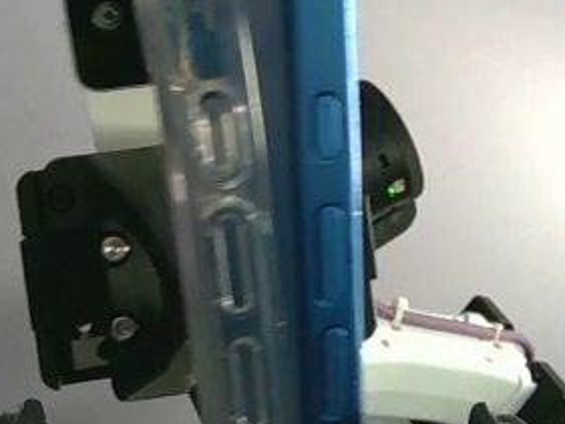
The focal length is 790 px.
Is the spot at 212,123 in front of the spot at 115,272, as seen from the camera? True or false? true
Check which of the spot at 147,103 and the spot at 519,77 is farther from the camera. the spot at 519,77
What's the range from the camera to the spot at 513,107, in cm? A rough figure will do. about 81cm
